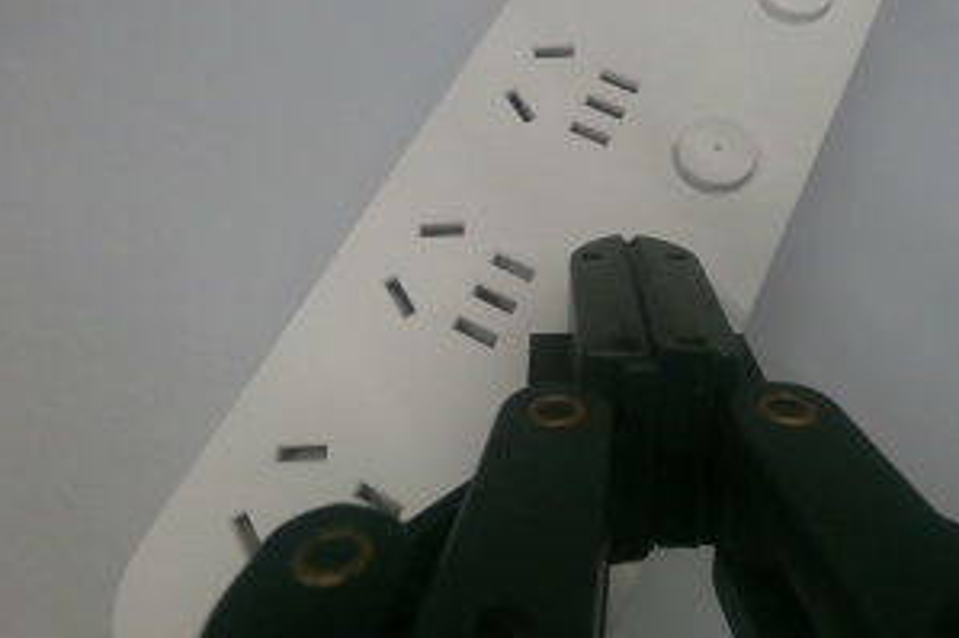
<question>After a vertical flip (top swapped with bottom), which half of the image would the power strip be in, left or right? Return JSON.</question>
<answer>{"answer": "right"}</answer>
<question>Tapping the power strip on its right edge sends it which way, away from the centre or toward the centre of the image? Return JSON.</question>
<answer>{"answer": "toward the centre"}</answer>
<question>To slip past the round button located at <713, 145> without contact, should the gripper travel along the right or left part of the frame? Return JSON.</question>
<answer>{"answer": "left"}</answer>
